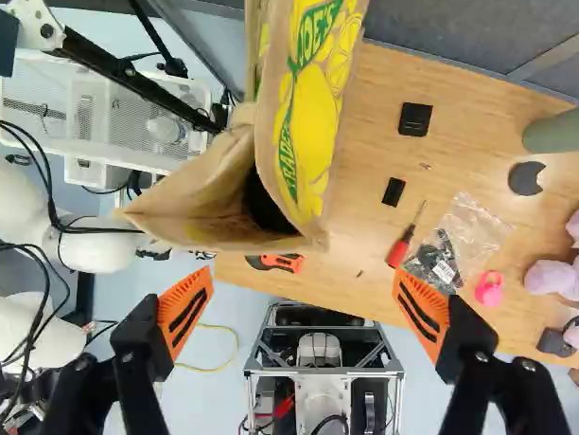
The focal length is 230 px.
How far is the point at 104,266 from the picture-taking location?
48.0cm

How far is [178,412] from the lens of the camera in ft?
4.726

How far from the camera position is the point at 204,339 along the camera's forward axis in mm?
1358

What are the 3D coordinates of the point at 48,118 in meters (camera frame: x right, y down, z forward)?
(-0.646, -0.264, 0.628)

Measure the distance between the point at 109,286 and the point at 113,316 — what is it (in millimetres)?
189

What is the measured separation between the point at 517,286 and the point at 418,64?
0.553 meters

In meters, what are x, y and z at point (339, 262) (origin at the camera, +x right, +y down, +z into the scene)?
(0.120, 0.107, 0.535)

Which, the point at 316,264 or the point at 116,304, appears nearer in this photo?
the point at 316,264

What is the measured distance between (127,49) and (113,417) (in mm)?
2232

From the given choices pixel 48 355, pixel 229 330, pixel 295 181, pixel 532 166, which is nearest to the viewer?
pixel 295 181

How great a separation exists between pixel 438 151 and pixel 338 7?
34.0cm

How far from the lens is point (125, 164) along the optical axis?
0.520 meters

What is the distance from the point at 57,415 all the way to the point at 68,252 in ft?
1.654

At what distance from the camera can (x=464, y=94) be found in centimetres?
45.7

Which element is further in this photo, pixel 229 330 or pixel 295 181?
pixel 229 330

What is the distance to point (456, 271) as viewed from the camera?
497mm

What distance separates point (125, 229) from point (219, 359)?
120.9 centimetres

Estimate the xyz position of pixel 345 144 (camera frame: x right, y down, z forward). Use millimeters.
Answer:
(125, -160, 498)

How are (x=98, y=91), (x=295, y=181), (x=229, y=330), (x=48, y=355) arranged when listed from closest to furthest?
(x=295, y=181) → (x=48, y=355) → (x=98, y=91) → (x=229, y=330)

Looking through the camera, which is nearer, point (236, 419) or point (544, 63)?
point (544, 63)

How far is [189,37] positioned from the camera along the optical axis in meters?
0.679

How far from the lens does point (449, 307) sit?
0.114 m

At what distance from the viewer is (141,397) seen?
0.090m
